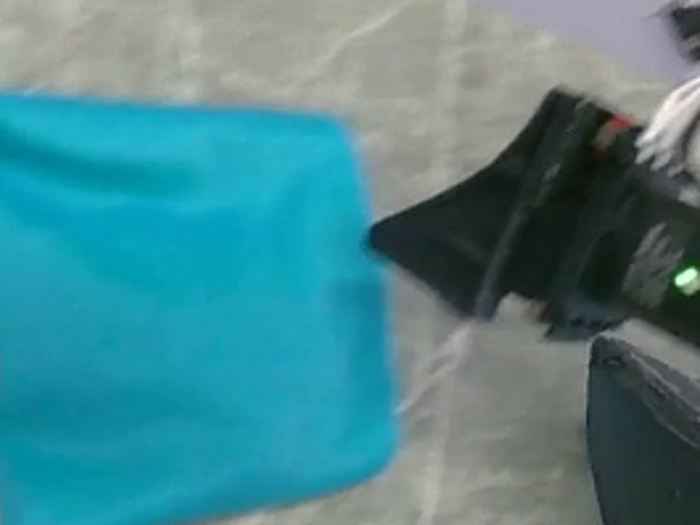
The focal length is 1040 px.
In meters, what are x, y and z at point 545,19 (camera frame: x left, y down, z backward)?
(-0.152, -0.190, -0.804)

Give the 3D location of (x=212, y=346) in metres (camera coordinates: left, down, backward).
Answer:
(0.066, 0.040, -0.496)

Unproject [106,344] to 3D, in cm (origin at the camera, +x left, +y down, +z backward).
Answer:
(10.9, 3.7, -46.5)

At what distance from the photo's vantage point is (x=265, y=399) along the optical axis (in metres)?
0.508

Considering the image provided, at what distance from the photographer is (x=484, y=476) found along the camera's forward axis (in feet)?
2.012

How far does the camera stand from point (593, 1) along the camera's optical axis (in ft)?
2.571

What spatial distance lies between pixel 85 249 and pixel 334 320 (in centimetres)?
14.0

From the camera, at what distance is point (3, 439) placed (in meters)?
0.429

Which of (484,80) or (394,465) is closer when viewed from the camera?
(394,465)

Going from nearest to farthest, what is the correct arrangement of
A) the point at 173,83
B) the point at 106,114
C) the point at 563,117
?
the point at 563,117
the point at 106,114
the point at 173,83

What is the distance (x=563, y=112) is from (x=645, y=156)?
0.042 meters

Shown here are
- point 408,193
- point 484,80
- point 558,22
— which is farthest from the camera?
point 558,22

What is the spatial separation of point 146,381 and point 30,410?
55 mm

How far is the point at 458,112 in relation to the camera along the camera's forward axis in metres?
0.713

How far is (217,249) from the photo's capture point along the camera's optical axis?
1.687 ft

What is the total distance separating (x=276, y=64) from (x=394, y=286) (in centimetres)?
15.2

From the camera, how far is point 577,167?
417 millimetres

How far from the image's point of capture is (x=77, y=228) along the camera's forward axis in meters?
0.470

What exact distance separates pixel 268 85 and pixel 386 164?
0.092 m

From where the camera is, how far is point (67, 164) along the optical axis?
474mm

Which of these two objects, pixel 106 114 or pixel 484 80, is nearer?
pixel 106 114

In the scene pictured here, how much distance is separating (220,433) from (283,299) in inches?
3.16

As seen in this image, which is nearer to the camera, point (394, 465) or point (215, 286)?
point (215, 286)
